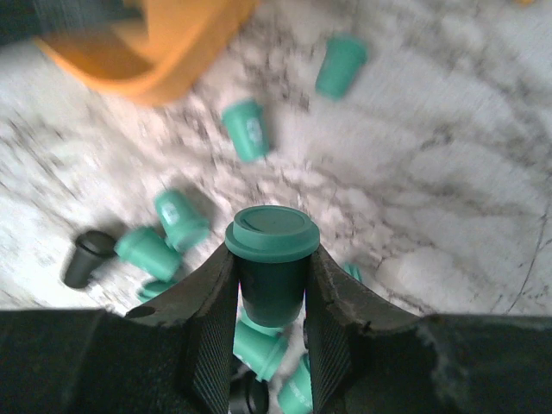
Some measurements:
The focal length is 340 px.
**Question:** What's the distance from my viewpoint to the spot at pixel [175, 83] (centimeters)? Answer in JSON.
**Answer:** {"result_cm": 25.8}

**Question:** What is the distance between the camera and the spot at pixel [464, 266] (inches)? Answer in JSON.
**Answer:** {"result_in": 10.7}

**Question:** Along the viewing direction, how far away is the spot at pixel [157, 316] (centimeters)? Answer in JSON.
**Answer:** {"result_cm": 7.2}

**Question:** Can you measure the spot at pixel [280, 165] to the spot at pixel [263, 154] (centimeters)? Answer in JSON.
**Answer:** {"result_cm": 2.4}

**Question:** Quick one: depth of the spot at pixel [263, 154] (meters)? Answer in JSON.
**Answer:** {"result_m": 0.270}

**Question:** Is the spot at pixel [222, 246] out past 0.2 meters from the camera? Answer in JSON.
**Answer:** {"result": false}

